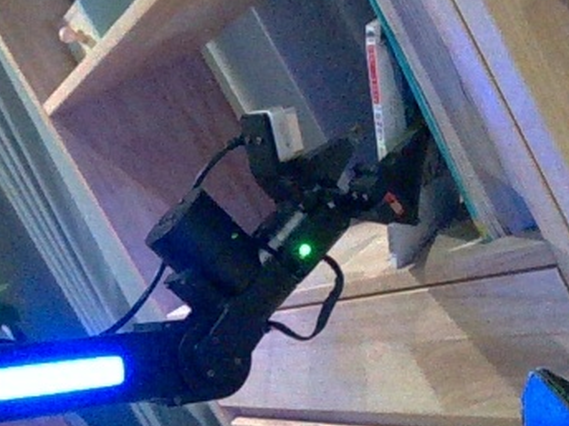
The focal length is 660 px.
(1) Test item: indicate whether the glowing blue strip @ column 47, row 377 is located left or right of the gripper.
Solution: Left
(2) Project the fingertip-to-glowing blue strip @ column 47, row 377 vector onto the approach axis: how long is it, in cm?
Solution: ~23.3 cm
